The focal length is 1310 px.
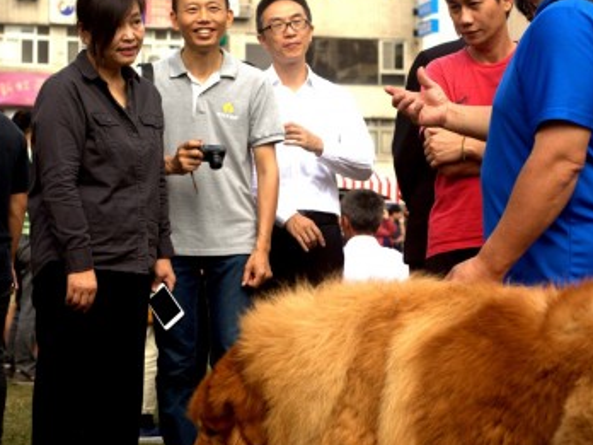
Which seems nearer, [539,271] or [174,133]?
[539,271]

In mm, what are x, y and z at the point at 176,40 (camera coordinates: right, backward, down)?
(-4996, -54555, -7586)

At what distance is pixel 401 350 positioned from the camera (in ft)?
11.5

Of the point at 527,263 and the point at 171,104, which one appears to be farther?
the point at 171,104

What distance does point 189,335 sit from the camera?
21.0 feet

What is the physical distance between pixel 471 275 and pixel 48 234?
2264 mm

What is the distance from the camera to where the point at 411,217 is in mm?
6194

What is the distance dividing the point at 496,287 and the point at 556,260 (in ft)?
1.28

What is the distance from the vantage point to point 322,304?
381cm

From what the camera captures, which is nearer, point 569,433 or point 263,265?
point 569,433

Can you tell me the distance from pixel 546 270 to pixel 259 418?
972 millimetres

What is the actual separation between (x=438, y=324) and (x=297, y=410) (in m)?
0.50

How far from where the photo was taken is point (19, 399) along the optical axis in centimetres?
1070

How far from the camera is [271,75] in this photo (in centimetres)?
694

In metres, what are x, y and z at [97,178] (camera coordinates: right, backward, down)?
(-0.85, -5.60, -0.19)

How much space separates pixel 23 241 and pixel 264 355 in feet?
28.3

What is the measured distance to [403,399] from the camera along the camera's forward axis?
3.42 metres

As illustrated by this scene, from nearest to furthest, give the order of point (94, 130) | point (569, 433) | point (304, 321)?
point (569, 433) → point (304, 321) → point (94, 130)

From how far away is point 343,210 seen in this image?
29.9 feet

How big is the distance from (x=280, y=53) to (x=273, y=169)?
0.74 metres

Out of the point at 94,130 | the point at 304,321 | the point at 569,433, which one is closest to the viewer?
the point at 569,433

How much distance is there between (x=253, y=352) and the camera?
3.93m

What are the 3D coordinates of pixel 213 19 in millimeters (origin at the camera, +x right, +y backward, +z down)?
(-409, -6484, -1003)
